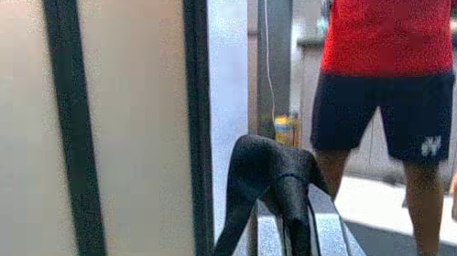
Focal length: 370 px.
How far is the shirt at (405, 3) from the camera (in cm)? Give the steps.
Real size ≈ 30.3 cm
Endpoints: (333, 3), (451, 3)
Apparent size = 451 − 333 = 118 px
Depth = focal length × real size ÷ apparent size = 370 × 30.3 ÷ 118 = 95.0 cm
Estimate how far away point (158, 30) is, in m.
0.892
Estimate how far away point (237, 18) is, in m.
1.094
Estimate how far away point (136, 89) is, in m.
0.865
